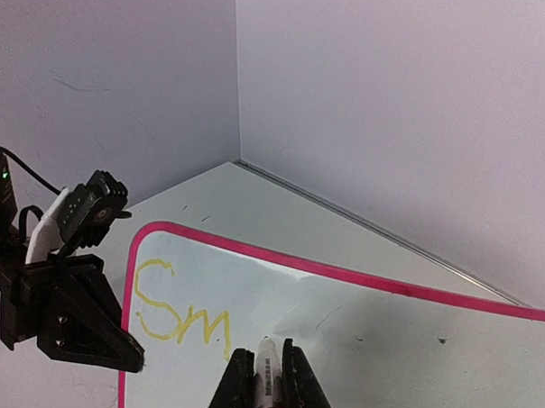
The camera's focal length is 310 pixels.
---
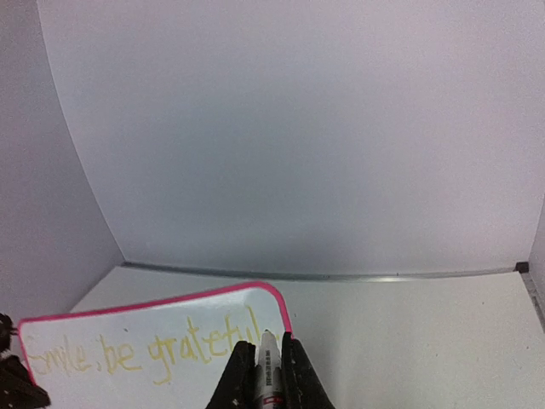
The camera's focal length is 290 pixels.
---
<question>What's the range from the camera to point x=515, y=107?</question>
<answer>Approximately 34.2cm.</answer>
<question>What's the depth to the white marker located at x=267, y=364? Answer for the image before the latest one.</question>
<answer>Roughly 8.0cm.</answer>
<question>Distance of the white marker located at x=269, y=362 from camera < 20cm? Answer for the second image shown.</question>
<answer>Yep</answer>
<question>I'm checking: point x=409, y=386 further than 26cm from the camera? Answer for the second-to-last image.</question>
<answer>Nope</answer>
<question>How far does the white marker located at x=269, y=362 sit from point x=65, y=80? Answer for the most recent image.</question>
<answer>It's about 89.7cm.</answer>
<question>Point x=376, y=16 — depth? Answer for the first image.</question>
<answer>44.5cm.</answer>
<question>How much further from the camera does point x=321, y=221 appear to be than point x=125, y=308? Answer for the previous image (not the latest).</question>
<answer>42.9cm.</answer>
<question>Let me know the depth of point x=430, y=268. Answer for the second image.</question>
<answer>Its depth is about 53.9cm.</answer>
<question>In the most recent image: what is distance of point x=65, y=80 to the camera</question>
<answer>64.6cm or so.</answer>
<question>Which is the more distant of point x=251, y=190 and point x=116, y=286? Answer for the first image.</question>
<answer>Point x=251, y=190 is farther.</answer>
